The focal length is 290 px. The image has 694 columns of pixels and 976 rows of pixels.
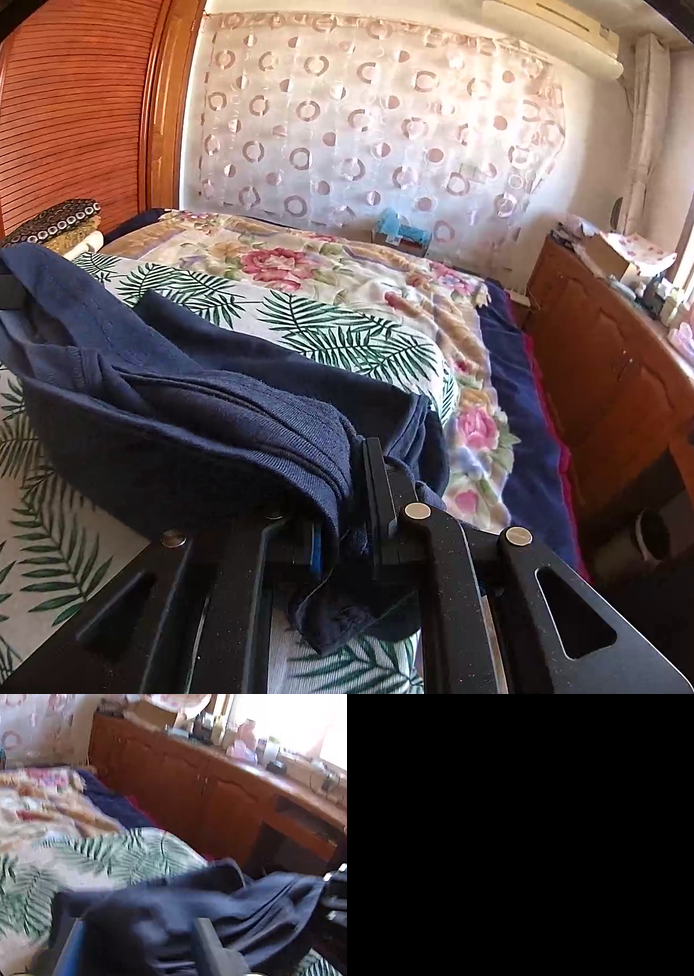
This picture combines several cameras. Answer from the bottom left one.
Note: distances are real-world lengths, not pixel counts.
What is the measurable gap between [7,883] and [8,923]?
0.057 meters

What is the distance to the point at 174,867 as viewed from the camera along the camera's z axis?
38.7 cm

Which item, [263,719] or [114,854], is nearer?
[114,854]

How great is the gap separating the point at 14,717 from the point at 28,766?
366 millimetres

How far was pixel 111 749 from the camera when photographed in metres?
1.924

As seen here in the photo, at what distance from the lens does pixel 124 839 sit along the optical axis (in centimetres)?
41.3

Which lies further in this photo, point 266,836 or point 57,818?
point 266,836

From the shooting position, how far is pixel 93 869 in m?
0.335

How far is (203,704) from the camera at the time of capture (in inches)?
69.48

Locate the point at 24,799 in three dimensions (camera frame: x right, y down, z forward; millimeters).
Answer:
(-548, -141, 978)

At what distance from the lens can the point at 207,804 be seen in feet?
4.882

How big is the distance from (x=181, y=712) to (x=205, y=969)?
1.753m

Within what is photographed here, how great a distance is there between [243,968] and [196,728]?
1810 millimetres

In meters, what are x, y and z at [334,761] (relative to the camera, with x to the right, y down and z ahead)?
(0.918, -0.428, 1.444)

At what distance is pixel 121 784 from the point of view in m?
1.916

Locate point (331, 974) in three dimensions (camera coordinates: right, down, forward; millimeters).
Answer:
(196, 160, 285)

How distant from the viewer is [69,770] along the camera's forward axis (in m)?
1.327

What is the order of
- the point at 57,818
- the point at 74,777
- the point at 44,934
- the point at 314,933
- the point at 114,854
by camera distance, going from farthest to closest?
the point at 74,777, the point at 57,818, the point at 114,854, the point at 44,934, the point at 314,933

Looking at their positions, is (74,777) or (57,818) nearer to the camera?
(57,818)

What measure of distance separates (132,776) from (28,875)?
1.600 metres

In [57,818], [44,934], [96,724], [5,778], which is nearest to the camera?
[44,934]

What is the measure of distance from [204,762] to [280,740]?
0.497m

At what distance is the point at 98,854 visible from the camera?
14.34 inches
